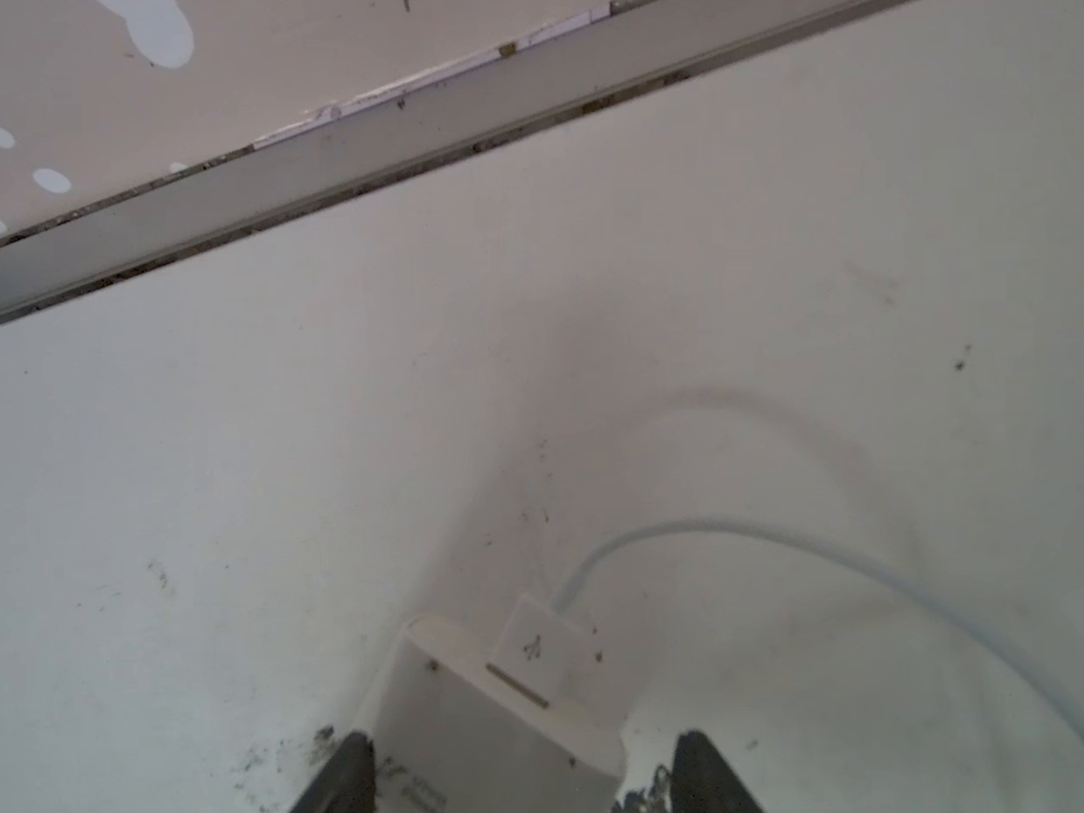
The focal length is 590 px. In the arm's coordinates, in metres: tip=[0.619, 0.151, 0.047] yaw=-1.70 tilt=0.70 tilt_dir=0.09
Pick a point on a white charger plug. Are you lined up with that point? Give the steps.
White charger plug: pixel (489, 781)
Going straight down, the gripper lands at: (524, 754)
Offset right in the picture ≈ -0.006 m
Offset up in the picture ≈ -0.005 m
Picture right, in the arm's axes = (cos(yaw), sin(yaw)) = (cos(-1.70), sin(-1.70)) = (-0.129, -0.992)
Picture up, in the arm's axes = (-sin(yaw), cos(yaw)) = (0.992, -0.129)
Move = offset right × picture right + offset up × picture up = -0.006 × (-0.129, -0.992) + (-0.005) × (0.992, -0.129) = (-0.004, 0.007) m
Goal = tip + move = (0.619, 0.151) + (-0.004, 0.007) = (0.615, 0.158) m
Length of the move = √((-0.004)² + 0.007²) = 0.008 m
Lined up (within 0.02 m)? 0.008 < 0.02, so yes
